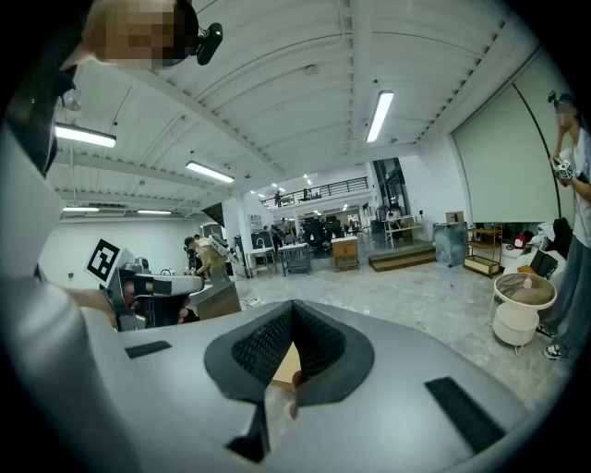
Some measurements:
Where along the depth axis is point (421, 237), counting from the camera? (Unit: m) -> 3.19 meters
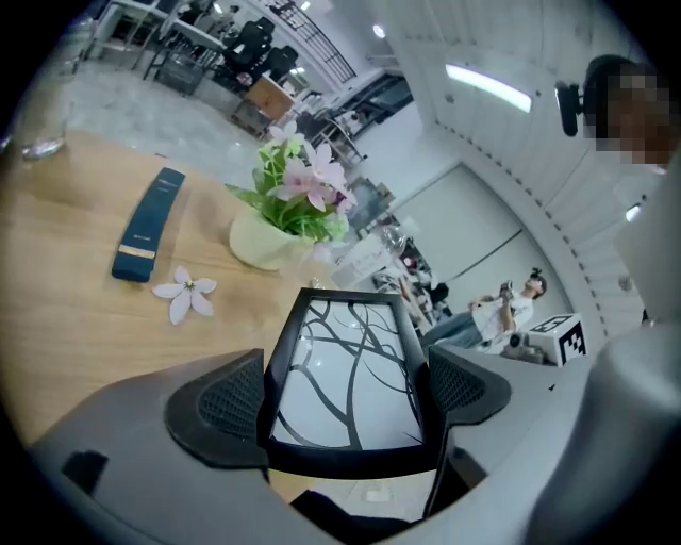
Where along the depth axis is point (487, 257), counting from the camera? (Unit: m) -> 2.18 meters
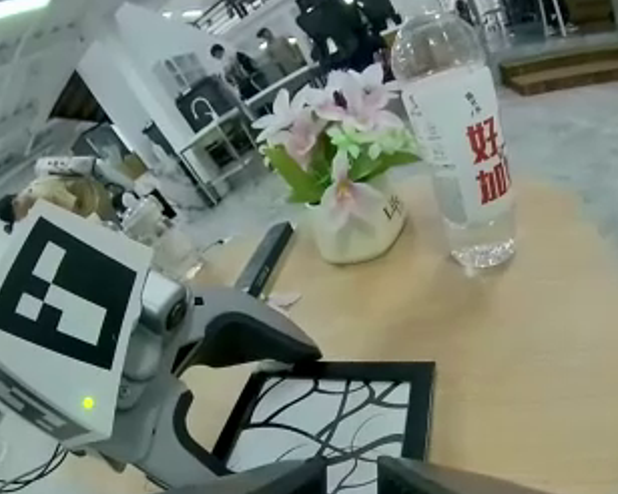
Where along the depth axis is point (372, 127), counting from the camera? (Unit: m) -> 0.26 meters
